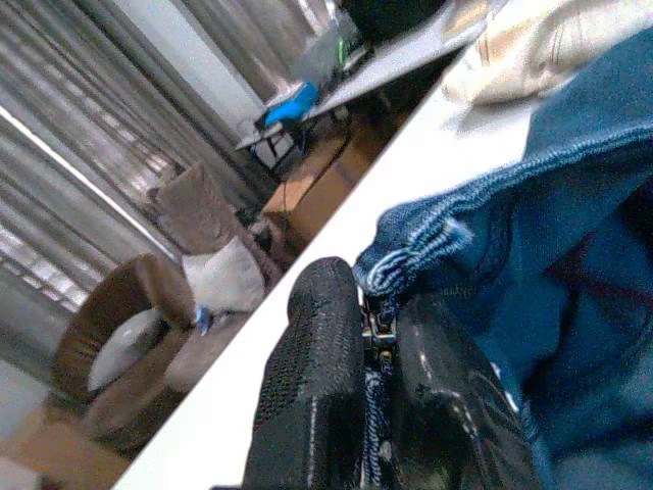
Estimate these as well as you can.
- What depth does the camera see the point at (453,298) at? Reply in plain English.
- The point at (453,298) has a depth from the camera of 9.2cm.
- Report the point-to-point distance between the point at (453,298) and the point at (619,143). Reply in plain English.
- The estimated distance from the point at (619,143) to the point at (453,298) is 4.6cm.
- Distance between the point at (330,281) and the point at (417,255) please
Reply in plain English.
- In the real scene, the point at (330,281) and the point at (417,255) are separated by 1.8cm, point to point.
